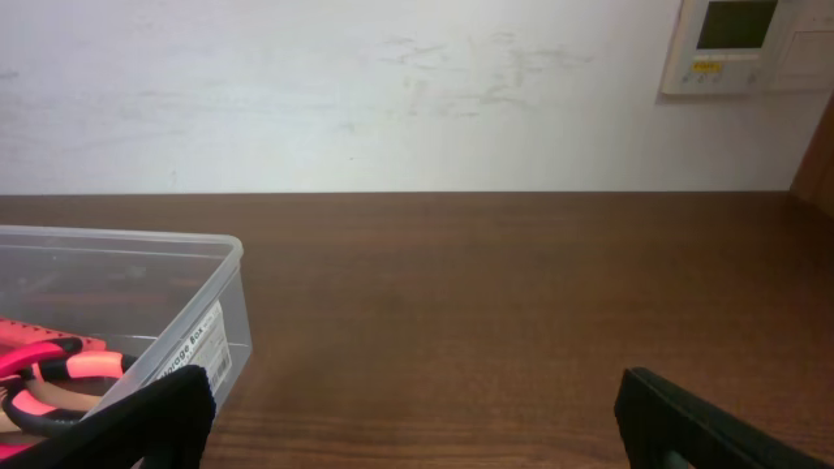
The lateral offset of the container at pixel (123, 287) from the gripper fingertips is 234 millimetres left.
